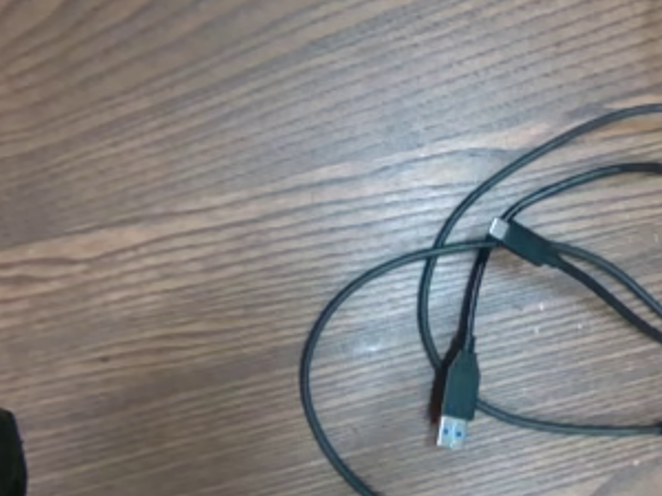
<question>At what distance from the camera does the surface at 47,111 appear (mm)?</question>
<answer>The surface at 47,111 appears at a camera distance of 331 mm.</answer>
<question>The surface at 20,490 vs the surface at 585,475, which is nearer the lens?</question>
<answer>Comparing the surface at 20,490 with the surface at 585,475, the nearer to the camera is the surface at 20,490.</answer>
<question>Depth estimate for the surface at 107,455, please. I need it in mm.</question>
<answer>Relative to the camera, the surface at 107,455 sits at a depth of 317 mm.</answer>
